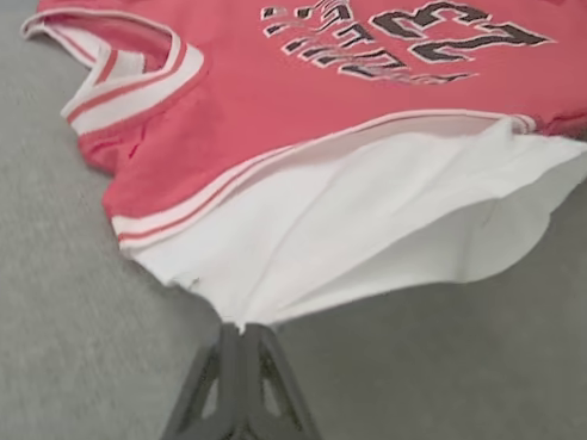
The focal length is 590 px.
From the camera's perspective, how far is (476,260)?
16.3 centimetres

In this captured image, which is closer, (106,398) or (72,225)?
(106,398)

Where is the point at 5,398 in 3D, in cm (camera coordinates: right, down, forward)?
(-8.5, 5.2, 15.9)

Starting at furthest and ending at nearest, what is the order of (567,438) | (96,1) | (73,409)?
(96,1), (567,438), (73,409)

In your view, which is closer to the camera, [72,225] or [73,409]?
[73,409]

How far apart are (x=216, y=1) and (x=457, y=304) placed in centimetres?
26.0

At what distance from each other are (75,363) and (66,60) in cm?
20.7

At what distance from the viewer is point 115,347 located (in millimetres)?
179

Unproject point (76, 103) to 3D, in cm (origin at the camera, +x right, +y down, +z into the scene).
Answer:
(-9.7, -5.2, 26.0)

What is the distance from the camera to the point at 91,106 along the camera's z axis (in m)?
0.259

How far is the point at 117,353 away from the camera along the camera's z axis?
17.7 cm

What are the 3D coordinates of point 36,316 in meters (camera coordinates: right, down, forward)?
(-0.084, 0.031, 0.182)

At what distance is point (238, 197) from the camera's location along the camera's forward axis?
215mm

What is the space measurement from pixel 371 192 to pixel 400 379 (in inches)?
2.47

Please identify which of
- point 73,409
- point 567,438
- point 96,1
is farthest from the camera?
point 96,1

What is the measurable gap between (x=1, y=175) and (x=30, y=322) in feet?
0.266

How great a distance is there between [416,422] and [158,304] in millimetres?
93

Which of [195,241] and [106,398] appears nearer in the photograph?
[106,398]

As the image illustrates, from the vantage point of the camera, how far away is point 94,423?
0.521 ft

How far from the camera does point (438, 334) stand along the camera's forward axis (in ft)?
0.686

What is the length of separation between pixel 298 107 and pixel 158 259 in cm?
11.3

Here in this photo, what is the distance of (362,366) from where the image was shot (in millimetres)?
193

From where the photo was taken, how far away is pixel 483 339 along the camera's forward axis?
0.696ft
